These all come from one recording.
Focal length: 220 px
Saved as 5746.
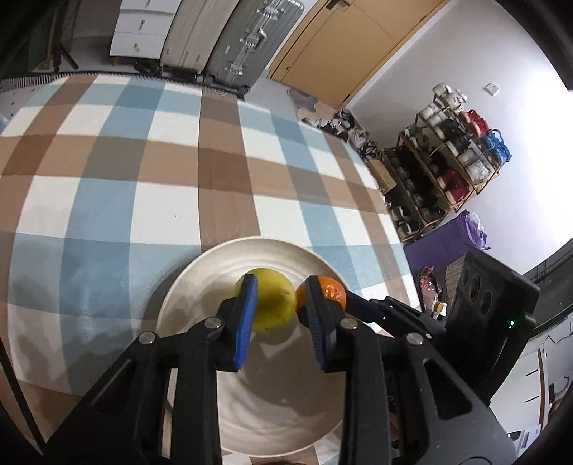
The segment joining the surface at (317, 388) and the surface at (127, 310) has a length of 20.5 cm.
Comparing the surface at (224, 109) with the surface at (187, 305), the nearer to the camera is the surface at (187, 305).
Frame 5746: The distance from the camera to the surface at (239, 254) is 20.8 cm.
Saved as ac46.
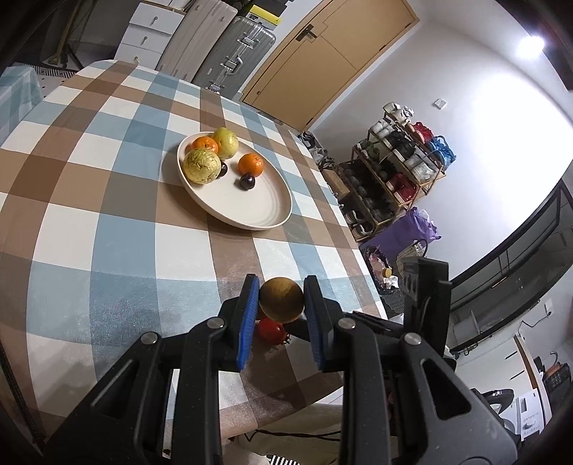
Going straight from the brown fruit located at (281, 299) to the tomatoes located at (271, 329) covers 13.8 cm.
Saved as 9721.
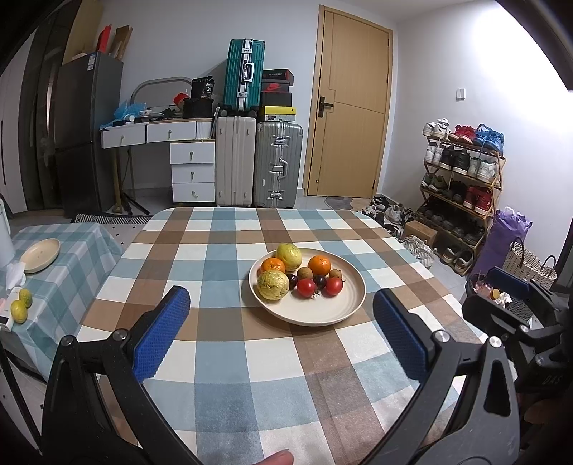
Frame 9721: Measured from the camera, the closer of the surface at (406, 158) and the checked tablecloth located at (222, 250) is the checked tablecloth located at (222, 250).
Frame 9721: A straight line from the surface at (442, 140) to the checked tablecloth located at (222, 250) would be 199.2 cm long.
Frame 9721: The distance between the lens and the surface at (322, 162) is 266.0 cm.
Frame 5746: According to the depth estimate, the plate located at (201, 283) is 18.1 cm from the camera.
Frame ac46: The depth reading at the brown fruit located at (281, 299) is 11.5 cm.
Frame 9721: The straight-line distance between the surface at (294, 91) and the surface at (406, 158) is 162.7 cm.
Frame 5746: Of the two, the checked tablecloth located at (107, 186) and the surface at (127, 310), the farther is the checked tablecloth located at (107, 186).
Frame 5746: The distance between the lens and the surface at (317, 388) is 18.9 cm.
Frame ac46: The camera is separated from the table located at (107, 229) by 18.9 cm.
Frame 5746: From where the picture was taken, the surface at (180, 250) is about 20.2 cm away.
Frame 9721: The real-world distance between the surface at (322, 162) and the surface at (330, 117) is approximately 58.9 cm.
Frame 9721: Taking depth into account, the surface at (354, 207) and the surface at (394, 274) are 227.8 cm apart.
